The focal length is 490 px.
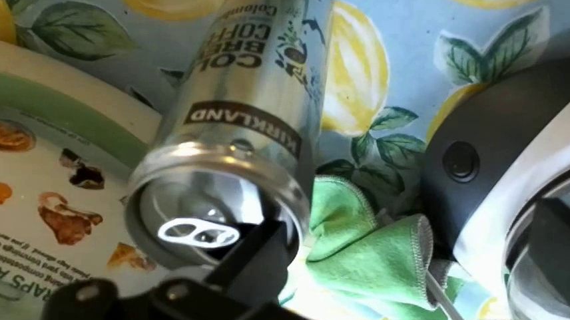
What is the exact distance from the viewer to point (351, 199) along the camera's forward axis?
0.308 m

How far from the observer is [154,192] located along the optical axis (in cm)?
14.8

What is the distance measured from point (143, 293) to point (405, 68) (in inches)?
8.02

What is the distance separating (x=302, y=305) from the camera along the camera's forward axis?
0.307 ft

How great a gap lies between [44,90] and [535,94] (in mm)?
233

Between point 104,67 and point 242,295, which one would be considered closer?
point 242,295

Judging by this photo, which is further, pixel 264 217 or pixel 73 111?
pixel 73 111

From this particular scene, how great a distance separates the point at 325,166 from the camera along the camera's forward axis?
315 millimetres

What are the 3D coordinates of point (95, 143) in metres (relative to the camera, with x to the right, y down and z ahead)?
(-0.087, -0.008, 0.232)

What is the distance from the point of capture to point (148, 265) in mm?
219

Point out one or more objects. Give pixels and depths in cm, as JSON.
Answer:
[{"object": "silver can", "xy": [256, 72], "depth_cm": 16.5}, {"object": "coffee maker", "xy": [495, 126], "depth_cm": 25.2}]

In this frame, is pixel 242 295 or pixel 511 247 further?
pixel 511 247

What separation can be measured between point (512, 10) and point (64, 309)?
238mm

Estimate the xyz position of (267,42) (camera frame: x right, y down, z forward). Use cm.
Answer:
(-0.6, -4.3, 17.9)

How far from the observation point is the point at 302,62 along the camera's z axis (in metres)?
0.182

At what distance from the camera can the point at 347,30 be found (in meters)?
0.258

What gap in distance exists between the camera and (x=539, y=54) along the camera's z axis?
0.830 feet

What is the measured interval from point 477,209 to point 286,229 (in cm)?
16.0
